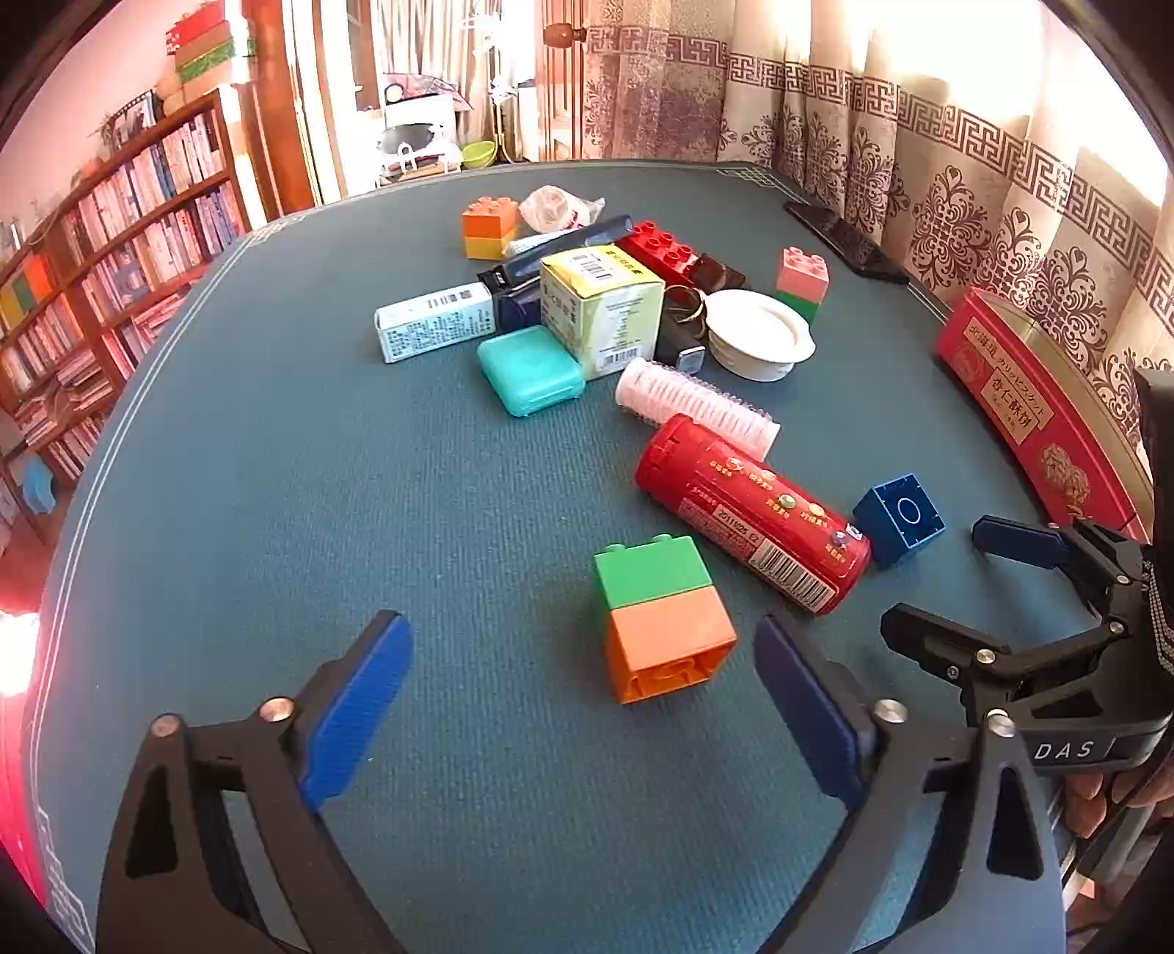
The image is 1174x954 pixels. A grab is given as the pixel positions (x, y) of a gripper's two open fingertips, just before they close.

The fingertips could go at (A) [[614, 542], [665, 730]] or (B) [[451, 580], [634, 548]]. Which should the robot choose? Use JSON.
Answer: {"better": "A", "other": "finger_hits_object"}

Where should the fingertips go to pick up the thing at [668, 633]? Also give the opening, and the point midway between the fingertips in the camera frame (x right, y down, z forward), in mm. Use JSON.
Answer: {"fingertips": [[569, 647], [724, 608]], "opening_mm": 54, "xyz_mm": [23, 45, 141]}

